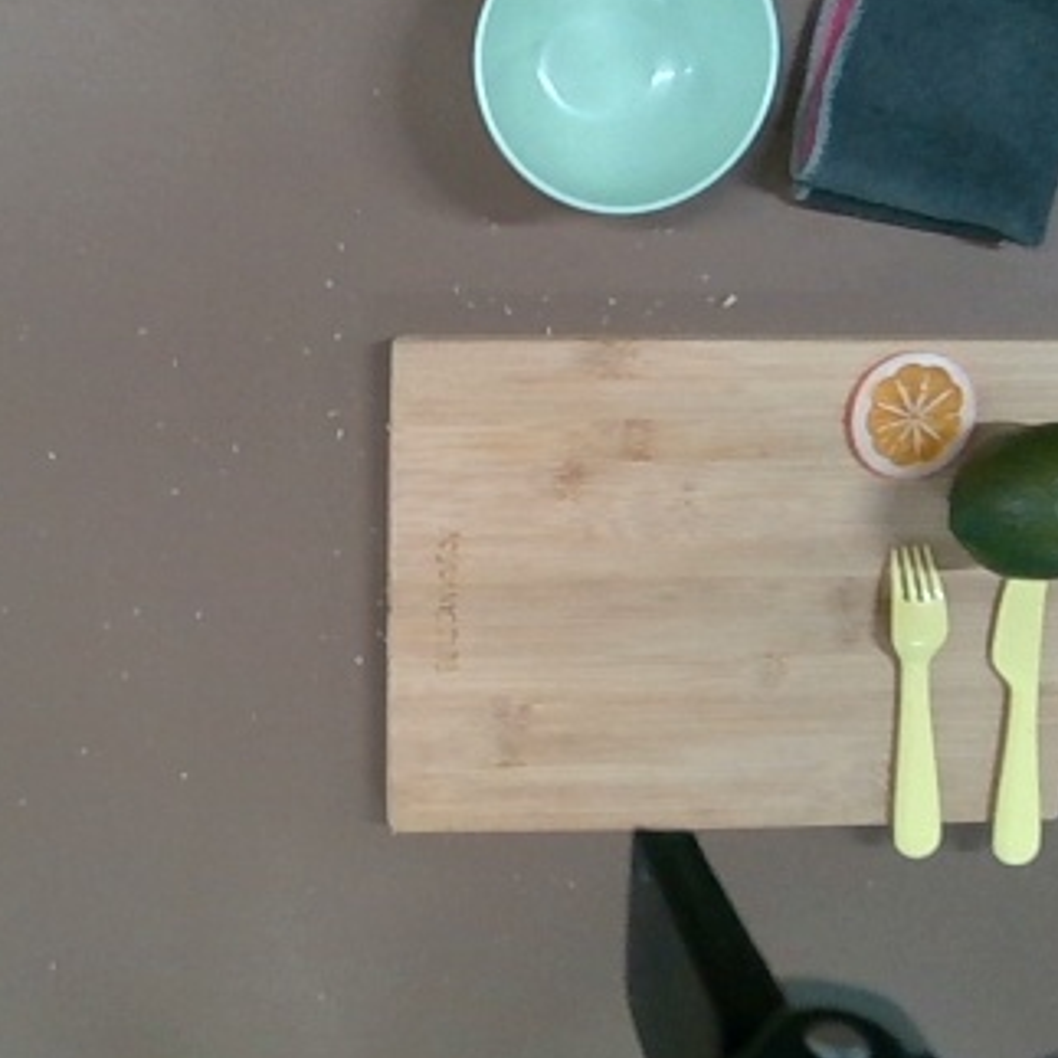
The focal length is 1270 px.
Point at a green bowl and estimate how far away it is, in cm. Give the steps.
Pixel: (623, 34)
Opposite edges: (476, 57), (777, 57)
Size in pixels = 777 − 476 = 301 px
Actual size ≈ 11.7 cm
Distance from the camera = focal length × actual size ÷ size in pixels = 1270 × 11.7 ÷ 301 = 49.4 cm
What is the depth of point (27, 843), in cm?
61.4
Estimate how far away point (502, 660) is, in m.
0.58
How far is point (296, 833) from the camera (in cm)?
61.6
